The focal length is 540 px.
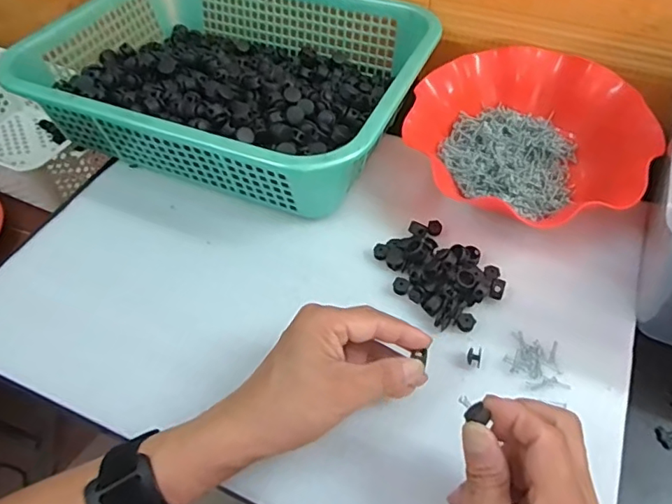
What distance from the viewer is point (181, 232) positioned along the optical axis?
51.7cm

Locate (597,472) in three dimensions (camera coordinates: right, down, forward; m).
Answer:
(0.178, 0.148, 0.373)

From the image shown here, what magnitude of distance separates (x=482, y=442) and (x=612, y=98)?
1.255ft

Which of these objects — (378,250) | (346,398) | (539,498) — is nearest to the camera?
(539,498)

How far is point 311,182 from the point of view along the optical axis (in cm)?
47.4

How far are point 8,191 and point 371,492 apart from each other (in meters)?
0.748

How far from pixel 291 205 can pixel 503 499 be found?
0.968 ft

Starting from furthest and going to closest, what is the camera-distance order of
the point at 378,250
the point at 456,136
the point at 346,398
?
the point at 456,136
the point at 378,250
the point at 346,398

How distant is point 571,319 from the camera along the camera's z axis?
0.441 m

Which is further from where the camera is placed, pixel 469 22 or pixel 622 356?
pixel 469 22

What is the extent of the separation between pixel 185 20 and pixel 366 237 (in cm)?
42.5

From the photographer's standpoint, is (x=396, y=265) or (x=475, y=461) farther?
(x=396, y=265)

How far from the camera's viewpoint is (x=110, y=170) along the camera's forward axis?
1.875ft

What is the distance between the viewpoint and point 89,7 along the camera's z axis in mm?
607

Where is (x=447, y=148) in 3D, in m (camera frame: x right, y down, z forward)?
(0.114, -0.106, 0.534)

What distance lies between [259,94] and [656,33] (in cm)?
40.4

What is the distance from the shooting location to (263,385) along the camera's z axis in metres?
0.346

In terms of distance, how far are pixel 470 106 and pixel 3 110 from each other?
0.863m

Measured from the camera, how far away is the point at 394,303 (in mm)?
458

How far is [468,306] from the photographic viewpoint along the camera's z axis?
449 mm

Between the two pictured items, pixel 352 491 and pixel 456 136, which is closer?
pixel 352 491

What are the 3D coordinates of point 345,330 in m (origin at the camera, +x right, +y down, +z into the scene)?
(0.008, 0.051, 0.363)

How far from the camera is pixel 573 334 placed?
1.419 feet
